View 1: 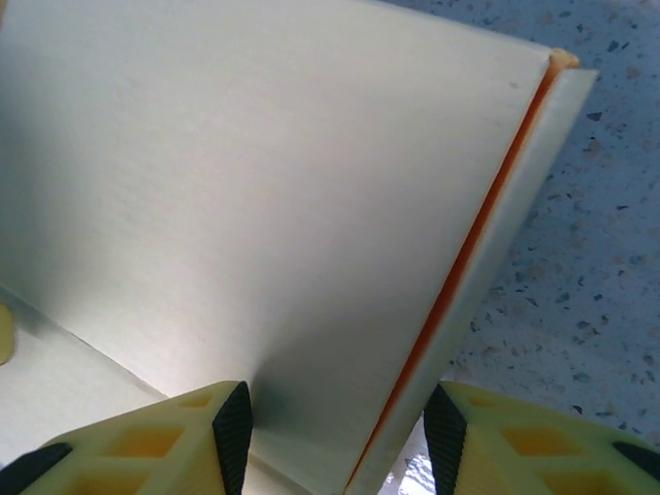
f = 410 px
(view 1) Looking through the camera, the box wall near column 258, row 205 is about 91 mm away.
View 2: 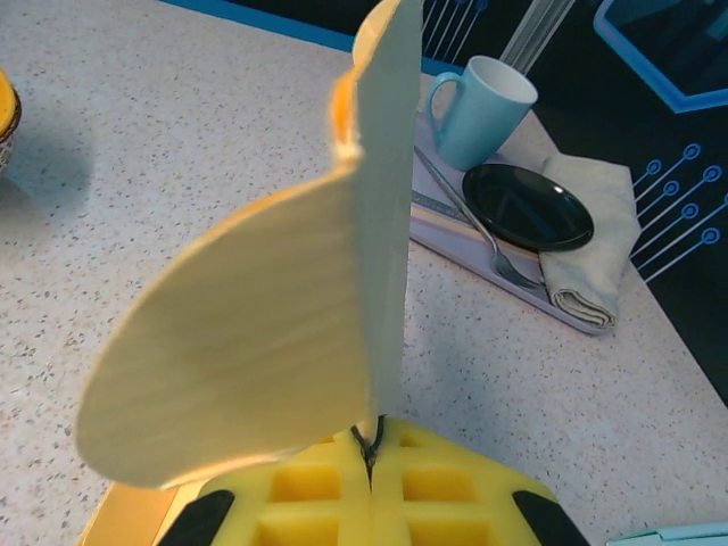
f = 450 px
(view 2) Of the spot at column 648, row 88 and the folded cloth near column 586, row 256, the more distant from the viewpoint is the spot at column 648, row 88.
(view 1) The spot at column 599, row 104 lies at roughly 100 mm from the camera.
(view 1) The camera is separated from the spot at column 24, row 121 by 121 mm.
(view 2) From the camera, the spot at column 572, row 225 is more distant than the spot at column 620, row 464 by 125 mm.
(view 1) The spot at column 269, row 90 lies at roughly 90 mm from the camera.
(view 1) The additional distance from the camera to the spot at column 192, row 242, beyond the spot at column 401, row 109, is 20 mm.
